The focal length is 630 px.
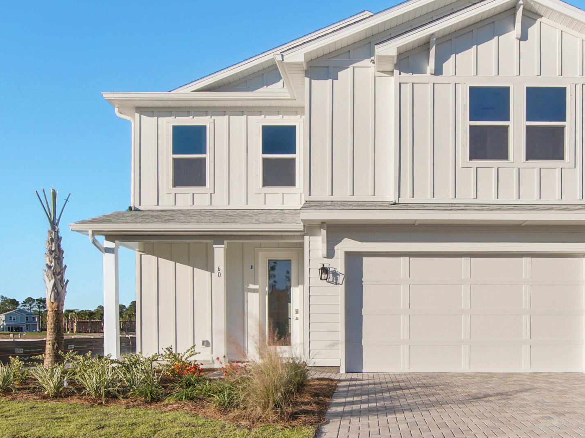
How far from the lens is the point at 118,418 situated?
759 centimetres

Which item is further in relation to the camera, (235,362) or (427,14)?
(427,14)

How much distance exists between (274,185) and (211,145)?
1.51 meters

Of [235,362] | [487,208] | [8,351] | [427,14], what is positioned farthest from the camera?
[8,351]

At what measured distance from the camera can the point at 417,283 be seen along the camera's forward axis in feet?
36.6

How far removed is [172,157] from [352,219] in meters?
4.45

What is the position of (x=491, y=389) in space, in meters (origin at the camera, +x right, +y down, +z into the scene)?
(3.03, 2.61, 9.20)

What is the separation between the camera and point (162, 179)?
13319mm

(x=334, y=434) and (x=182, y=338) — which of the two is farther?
(x=182, y=338)

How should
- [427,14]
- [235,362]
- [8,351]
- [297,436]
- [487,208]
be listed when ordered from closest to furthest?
[297,436] → [235,362] → [487,208] → [427,14] → [8,351]

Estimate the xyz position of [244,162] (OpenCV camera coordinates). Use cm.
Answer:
(-93, -116, 1304)

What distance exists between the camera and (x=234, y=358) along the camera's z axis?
1196cm

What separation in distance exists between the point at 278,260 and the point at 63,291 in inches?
155

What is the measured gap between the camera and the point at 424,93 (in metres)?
11.0

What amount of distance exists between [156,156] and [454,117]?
6143 mm

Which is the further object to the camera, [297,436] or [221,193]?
[221,193]

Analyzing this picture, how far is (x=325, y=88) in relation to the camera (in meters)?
11.4

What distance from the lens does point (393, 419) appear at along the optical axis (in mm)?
7291

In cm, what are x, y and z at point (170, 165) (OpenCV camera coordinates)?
(-243, -110, 1331)

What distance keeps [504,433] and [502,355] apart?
4.75 m

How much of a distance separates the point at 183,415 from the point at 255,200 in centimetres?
598

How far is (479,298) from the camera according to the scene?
1099cm

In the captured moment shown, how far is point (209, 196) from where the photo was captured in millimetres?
13118
